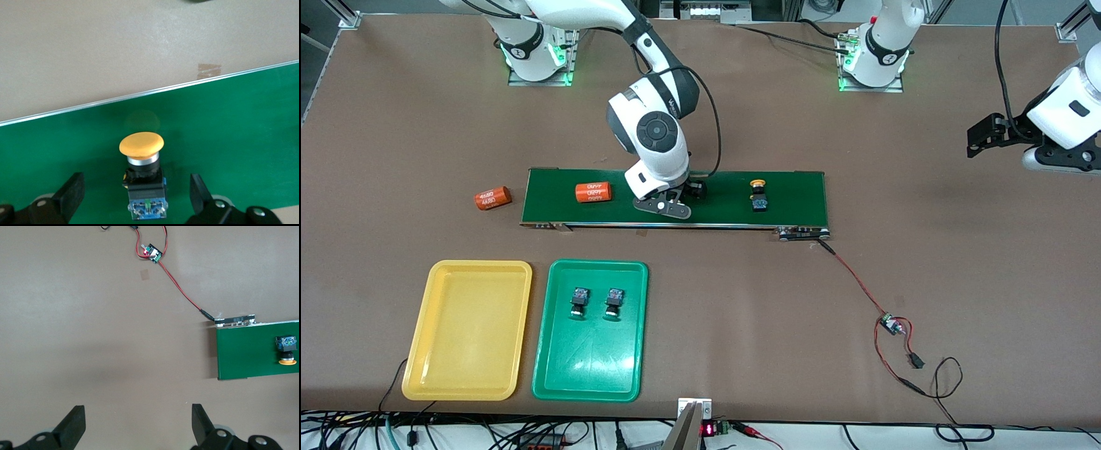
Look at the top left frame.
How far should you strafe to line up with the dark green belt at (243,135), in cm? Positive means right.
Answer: 10.0
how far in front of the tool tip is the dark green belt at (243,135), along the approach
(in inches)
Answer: 0.5
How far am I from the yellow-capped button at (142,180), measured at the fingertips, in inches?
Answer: 0.4
